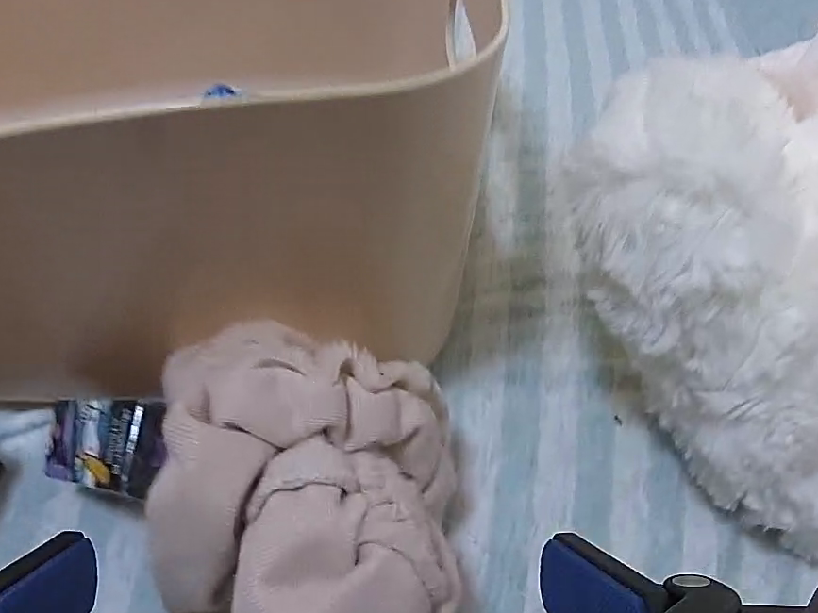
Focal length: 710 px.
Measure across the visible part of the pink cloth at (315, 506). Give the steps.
Real span ≈ 7.0 cm
Opposite edges: (148, 516), (450, 499)
Apparent span = sqrt((450 - 148)^2 + (516 - 499)^2) = 302 px
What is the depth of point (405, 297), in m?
0.185
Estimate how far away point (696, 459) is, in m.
0.189
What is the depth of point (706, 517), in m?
0.197
